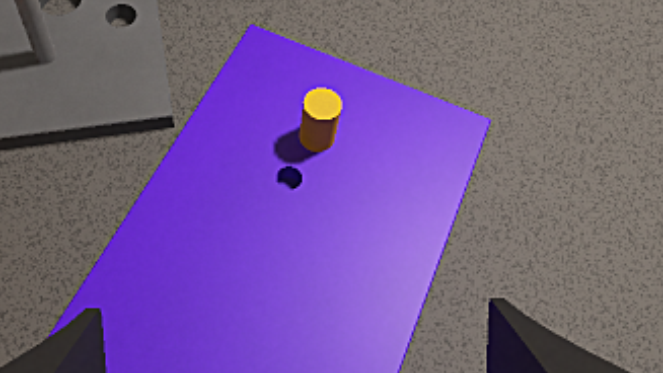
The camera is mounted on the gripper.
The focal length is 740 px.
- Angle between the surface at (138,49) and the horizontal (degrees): 0
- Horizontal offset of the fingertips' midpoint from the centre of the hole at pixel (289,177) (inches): 3.2
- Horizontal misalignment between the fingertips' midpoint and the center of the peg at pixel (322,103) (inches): 3.9
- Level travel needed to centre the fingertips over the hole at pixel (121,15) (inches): 8.0
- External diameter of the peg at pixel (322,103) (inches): 0.5
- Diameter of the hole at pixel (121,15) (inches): 0.6
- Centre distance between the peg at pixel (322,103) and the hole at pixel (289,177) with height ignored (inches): 0.8
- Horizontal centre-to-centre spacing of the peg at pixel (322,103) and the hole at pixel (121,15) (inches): 5.0
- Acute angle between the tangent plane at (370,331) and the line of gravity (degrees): 90
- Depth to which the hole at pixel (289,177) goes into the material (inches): 0.3
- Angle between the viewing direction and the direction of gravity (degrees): 29
